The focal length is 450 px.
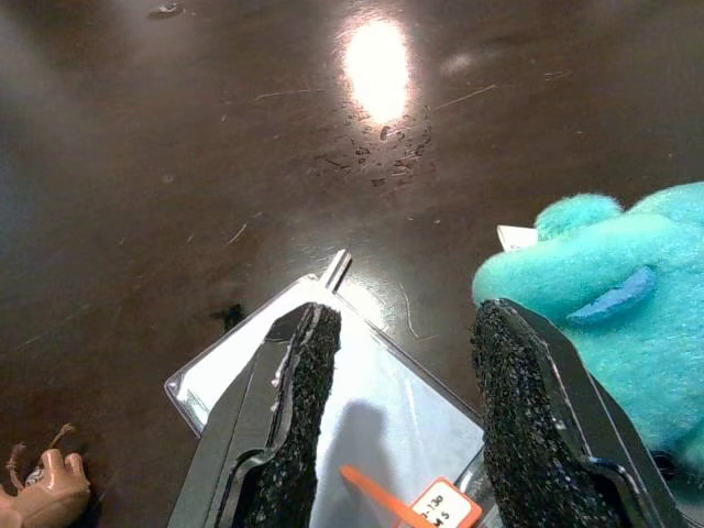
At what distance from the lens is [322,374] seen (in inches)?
3.87

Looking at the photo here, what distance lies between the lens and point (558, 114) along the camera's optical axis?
7.89 inches

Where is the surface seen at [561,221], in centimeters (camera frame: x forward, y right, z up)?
(13.0, 6.1, 1.3)

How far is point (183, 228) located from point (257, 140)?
2.40 inches

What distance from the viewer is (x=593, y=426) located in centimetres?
6.6

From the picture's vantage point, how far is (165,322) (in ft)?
0.55

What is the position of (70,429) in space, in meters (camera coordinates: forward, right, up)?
(0.146, -0.094, -0.055)

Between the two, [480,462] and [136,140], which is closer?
[480,462]

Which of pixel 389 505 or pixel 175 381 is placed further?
pixel 175 381

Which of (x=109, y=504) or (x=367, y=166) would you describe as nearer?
(x=109, y=504)

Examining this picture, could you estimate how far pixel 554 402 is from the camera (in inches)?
2.74

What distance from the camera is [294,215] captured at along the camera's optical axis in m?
0.19

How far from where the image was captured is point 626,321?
0.345 ft

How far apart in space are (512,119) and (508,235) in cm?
6.9

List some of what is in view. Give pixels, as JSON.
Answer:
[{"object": "clear tag", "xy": [363, 414]}]

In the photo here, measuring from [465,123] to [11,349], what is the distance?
21.2 centimetres

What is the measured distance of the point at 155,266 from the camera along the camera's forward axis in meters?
0.18

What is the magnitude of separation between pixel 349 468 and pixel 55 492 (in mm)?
84
